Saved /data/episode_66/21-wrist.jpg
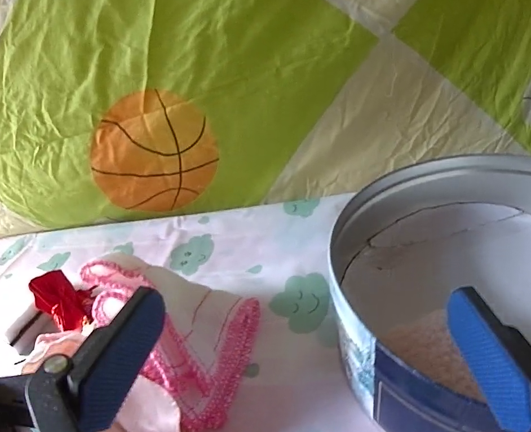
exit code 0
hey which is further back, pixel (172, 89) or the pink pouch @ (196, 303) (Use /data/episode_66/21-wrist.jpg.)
pixel (172, 89)

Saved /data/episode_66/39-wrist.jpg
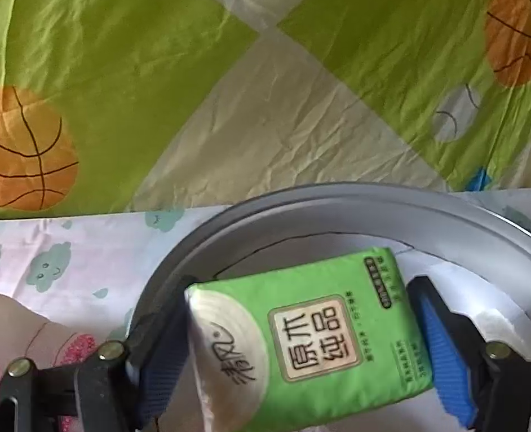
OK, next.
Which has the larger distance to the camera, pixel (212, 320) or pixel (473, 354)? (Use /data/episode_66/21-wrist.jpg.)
pixel (212, 320)

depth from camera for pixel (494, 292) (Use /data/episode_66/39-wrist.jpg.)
23.3 cm

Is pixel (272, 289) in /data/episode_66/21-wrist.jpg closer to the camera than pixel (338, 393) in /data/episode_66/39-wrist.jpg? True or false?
false

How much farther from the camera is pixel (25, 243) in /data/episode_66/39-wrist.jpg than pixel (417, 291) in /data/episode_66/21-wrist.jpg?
7.3 cm

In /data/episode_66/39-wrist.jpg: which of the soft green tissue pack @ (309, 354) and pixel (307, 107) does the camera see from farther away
pixel (307, 107)

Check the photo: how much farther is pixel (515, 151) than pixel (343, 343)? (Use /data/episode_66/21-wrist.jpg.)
17.0 cm

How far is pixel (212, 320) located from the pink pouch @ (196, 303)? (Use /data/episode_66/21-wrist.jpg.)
1.6 cm

